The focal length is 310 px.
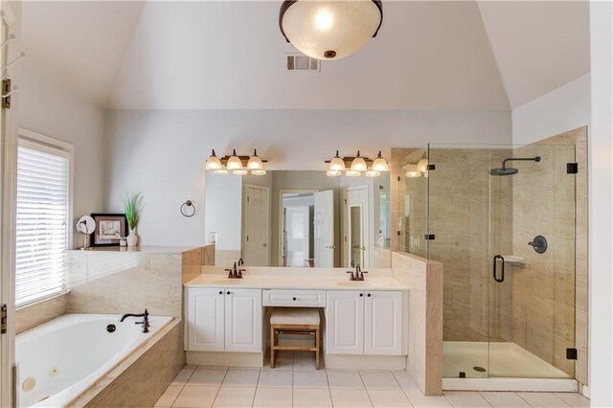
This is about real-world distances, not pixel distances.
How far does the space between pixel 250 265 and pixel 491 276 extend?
2614 mm

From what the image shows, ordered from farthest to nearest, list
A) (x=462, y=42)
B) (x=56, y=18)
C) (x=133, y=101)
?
(x=133, y=101) → (x=462, y=42) → (x=56, y=18)

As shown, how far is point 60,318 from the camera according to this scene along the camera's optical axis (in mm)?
2855

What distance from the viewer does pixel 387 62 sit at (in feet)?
10.1

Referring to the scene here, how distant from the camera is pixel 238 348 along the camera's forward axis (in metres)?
2.96

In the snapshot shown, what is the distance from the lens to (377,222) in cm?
350

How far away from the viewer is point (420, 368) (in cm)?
266

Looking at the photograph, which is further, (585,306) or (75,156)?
(75,156)

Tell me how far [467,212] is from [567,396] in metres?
1.78

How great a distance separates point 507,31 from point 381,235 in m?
2.22

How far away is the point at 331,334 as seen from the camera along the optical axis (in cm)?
294

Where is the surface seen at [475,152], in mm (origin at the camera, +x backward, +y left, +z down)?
(-3363, -1837, -557)

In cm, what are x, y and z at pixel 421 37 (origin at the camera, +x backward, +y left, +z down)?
(-290, -108, -156)

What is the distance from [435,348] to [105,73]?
13.2ft

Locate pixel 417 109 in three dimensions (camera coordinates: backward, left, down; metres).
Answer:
(-3.53, -1.26, -1.07)

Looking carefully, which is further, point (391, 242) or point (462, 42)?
point (391, 242)

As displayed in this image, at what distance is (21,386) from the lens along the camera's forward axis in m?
2.22

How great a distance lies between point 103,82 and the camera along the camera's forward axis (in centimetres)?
322

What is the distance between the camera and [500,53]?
297 centimetres

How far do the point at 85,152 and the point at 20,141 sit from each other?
811mm

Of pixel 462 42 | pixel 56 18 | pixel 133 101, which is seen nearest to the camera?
pixel 56 18

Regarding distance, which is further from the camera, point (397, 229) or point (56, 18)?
point (397, 229)

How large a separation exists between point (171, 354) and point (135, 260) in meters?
0.94
